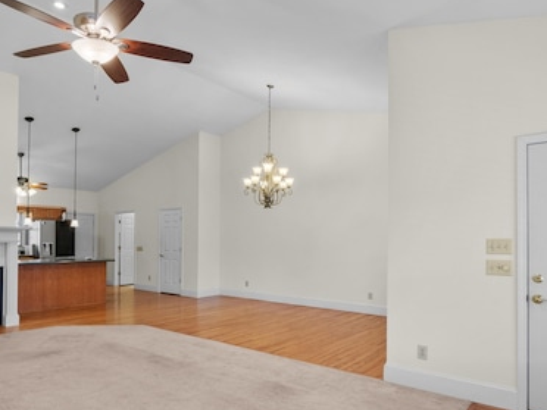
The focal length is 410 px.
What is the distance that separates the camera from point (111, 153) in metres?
9.24

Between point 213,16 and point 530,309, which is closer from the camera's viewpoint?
point 530,309

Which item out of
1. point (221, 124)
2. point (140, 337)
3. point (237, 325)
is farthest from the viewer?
point (221, 124)

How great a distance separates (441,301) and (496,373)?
2.22ft

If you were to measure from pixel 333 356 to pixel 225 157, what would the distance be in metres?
5.91

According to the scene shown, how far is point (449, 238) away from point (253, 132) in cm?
604

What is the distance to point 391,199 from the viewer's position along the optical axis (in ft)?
13.0

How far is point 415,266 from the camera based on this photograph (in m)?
3.80

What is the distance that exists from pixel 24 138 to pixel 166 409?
7.10 metres

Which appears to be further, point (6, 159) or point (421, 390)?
point (6, 159)

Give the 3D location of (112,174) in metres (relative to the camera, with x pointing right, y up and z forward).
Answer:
(-4.26, 0.78, 10.43)

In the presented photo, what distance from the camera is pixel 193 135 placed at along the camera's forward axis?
9261mm

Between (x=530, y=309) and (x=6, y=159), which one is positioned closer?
(x=530, y=309)

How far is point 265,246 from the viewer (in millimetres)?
8756

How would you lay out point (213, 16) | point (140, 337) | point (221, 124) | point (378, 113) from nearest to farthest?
point (213, 16), point (140, 337), point (378, 113), point (221, 124)

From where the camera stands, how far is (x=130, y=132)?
8.47 metres

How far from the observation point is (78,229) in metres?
11.0

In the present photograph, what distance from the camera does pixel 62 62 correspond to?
19.2 ft

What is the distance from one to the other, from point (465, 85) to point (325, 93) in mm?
3045

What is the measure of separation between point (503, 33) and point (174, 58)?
2.63 meters

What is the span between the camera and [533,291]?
3342mm

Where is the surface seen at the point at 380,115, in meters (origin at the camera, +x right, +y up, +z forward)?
(1.85, 1.55, 7.61)

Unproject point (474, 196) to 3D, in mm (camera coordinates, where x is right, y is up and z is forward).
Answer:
(1652, 52, 3596)
